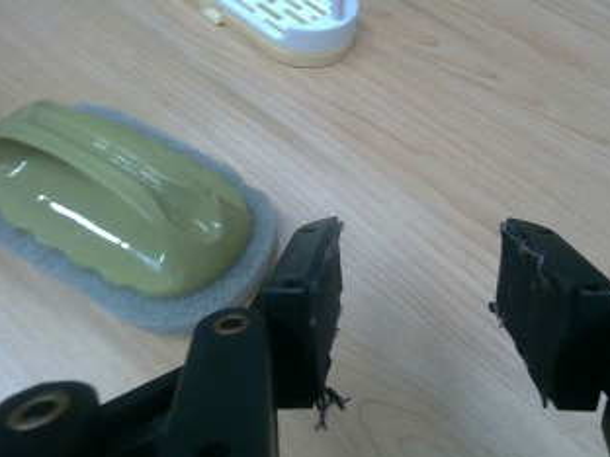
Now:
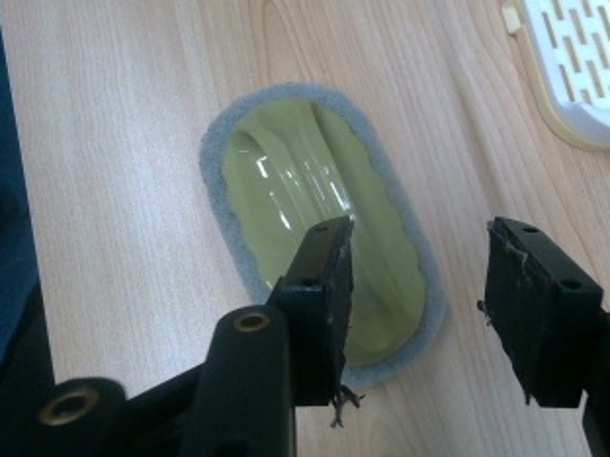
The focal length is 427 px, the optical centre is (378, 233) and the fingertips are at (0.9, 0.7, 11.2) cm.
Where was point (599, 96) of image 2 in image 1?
[298, 8]
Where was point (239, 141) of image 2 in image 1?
out of view
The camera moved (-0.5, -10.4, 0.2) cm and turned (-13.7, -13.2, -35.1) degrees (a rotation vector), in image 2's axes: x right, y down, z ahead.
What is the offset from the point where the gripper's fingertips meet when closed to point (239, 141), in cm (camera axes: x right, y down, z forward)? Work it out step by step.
Match in image 1: out of view, so can't triangulate
Depth by eye ~ 17.3 cm
Right of the camera = (x - centre x) * depth / focal length = (239 - 378) * 17.3 / 427 = -5.6 cm
Down from the camera = (y - centre y) * depth / focal length = (141 - 233) * 17.3 / 427 = -3.7 cm
From the fingertips = (right, down, depth) - fingertips = (-5.6, -3.7, 17.3) - (0.9, 0.7, 11.2) = (-6.5, -4.4, 6.1) cm
Between the fingers? no
